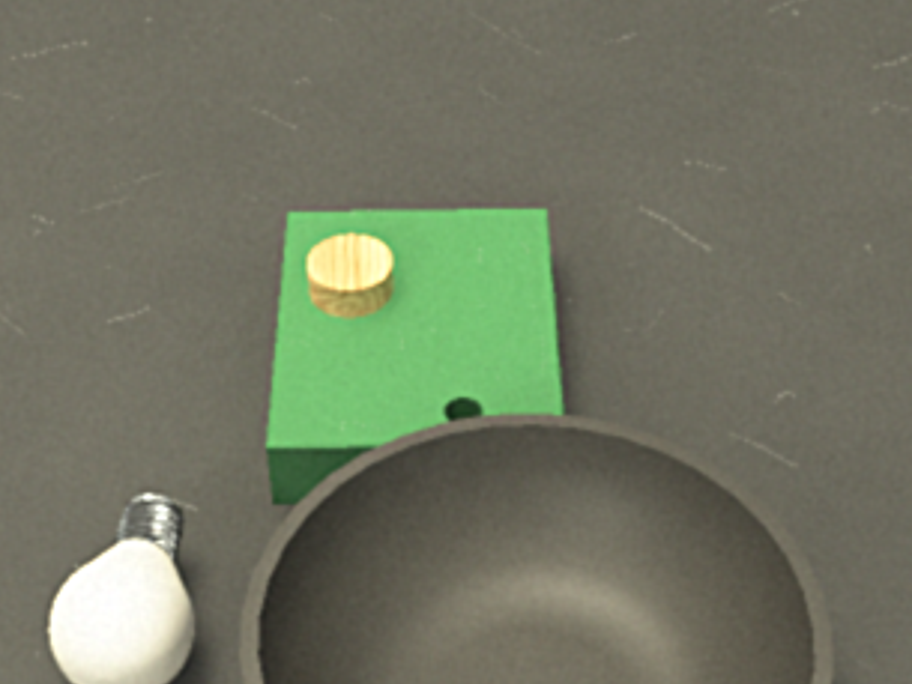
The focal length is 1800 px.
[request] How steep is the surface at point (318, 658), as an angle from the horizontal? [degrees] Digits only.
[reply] 49
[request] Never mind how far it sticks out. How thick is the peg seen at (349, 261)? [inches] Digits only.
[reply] 0.7
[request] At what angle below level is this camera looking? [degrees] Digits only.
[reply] 43
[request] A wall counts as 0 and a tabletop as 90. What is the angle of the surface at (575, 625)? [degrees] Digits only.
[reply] 90
